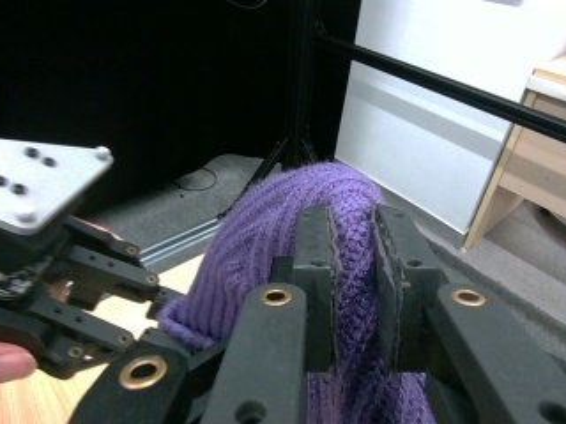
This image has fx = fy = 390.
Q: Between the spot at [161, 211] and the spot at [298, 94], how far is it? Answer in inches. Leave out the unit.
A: 29.1
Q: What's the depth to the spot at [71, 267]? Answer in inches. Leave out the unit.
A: 8.6
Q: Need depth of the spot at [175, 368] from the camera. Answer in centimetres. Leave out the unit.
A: 5.8
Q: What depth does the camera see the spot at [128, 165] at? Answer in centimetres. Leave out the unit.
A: 148.4
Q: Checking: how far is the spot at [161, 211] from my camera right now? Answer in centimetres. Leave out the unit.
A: 163.0
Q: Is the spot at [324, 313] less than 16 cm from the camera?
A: Yes
